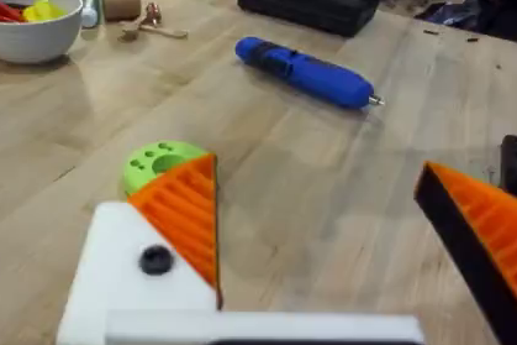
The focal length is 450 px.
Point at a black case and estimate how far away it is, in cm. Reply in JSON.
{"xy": [332, 11], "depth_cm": 76.0}
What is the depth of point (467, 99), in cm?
62.8
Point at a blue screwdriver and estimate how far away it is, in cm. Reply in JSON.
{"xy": [316, 76], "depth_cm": 57.3}
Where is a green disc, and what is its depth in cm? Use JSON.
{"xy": [162, 155], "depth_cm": 43.5}
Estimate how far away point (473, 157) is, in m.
0.51
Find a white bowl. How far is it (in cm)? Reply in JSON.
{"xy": [22, 42], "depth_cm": 55.4}
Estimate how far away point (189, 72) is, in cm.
62.8
